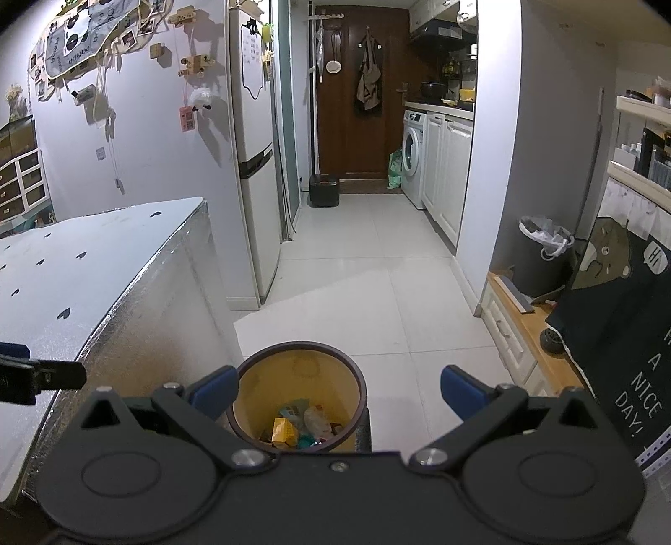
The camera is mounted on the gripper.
Question: Going by depth from the camera, is the spot at pixel (451, 82) the nearer one relative to the spot at pixel (121, 413)? Yes or no?
Answer: no

Question: What's the distance from my viewpoint to the spot at pixel (553, 218)? Use a full sentence.
Answer: The camera sees the spot at pixel (553, 218) at a depth of 1.1m.

Question: Checking: how far is the spot at pixel (142, 263) from my camera right now? Use a full sentence.
Answer: The camera sees the spot at pixel (142, 263) at a depth of 0.4m.

